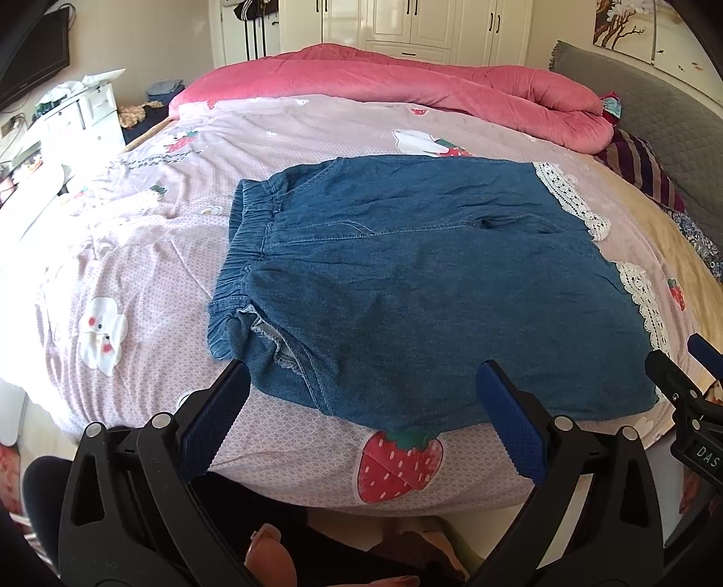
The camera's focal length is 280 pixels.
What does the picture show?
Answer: A gripper is held over a bed where a blue denim garment with an elastic waist and white lace hems lies flat on a pink printed cover.
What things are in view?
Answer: In view are denim shorts or pants with lace trim, a bed with a printed cover, a rolled pink quilt, a grey headboard, white cabinets, a wall-mounted screen and two gripper fingers.
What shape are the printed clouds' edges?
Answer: The printed clouds have rounded, puffy edges.
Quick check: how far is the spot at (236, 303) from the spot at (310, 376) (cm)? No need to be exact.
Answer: The distance of the spot at (236, 303) from the spot at (310, 376) is about 8 cm.
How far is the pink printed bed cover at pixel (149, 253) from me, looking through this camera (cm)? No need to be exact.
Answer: In camera coordinates, the pink printed bed cover at pixel (149, 253) has a depth of 25 cm.
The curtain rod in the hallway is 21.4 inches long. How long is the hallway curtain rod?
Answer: The hallway curtain rod is 21.4 inches long.
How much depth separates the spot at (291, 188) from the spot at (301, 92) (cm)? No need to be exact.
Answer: How much farther the spot at (301, 92) is than the spot at (291, 188) from the camera: 31 cm.
